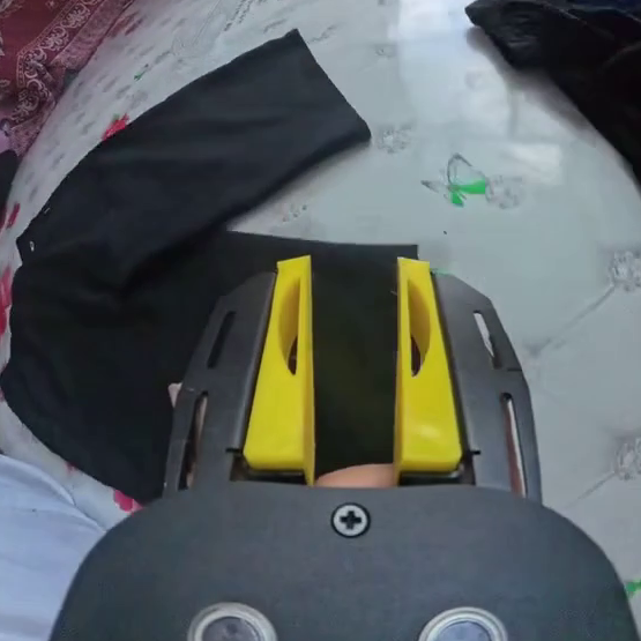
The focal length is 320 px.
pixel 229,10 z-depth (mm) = 420
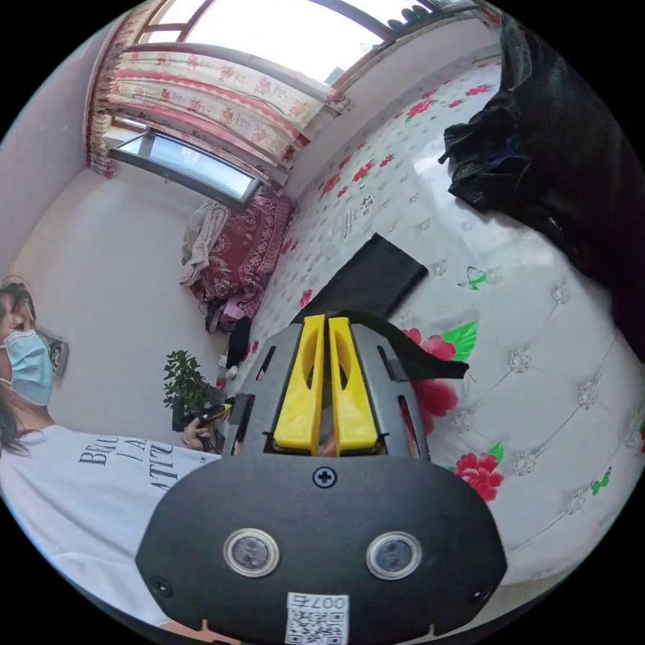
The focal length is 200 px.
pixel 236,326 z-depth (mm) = 1303
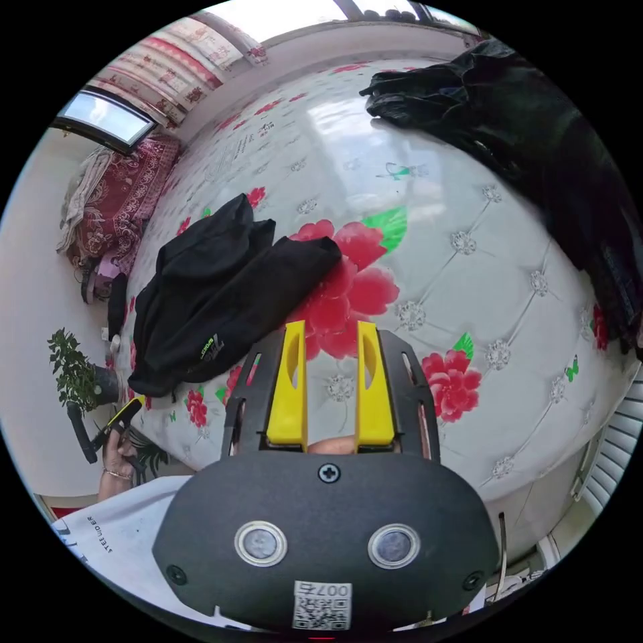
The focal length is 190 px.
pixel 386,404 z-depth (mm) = 69
